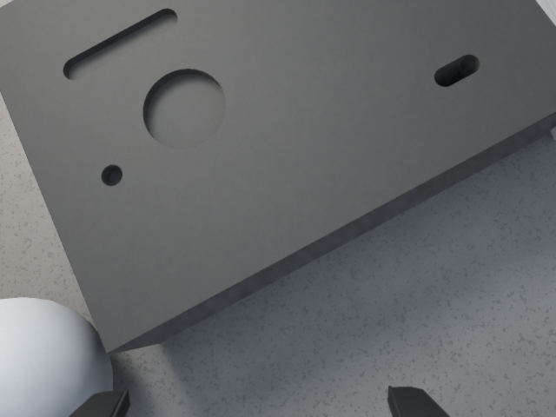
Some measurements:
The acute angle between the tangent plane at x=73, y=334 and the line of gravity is 13°.
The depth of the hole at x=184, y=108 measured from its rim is 4 mm.
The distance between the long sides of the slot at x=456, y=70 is 7 mm.
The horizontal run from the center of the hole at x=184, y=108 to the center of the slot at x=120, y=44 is 34 mm.
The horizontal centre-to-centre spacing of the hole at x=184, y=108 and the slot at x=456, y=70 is 88 mm.
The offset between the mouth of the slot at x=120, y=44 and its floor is 3 mm.
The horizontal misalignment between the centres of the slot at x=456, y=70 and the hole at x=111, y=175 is 115 mm.
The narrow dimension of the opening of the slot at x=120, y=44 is 9 mm.
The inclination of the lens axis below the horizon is 77°.
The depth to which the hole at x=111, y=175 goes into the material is 5 mm.
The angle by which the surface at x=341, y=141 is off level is 0°.
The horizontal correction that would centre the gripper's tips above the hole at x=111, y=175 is 82 mm.
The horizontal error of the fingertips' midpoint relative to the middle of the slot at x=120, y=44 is 122 mm.
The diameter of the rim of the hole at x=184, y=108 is 28 mm.
